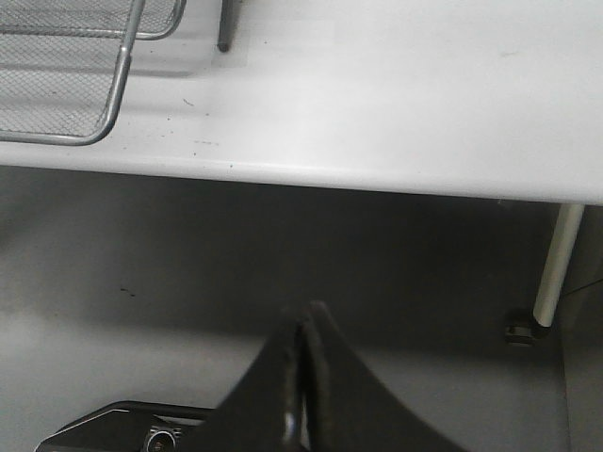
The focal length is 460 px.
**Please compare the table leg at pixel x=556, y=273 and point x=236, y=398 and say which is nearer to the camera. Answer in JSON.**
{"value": "point x=236, y=398"}

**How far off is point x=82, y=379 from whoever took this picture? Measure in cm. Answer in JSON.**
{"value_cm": 103.9}

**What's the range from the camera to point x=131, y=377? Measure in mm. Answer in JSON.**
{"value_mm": 1036}

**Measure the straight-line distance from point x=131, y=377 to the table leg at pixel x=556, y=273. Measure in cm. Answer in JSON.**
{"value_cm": 91.0}

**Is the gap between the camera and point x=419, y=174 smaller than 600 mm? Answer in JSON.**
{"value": true}

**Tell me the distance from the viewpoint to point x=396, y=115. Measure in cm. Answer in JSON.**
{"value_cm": 38.1}

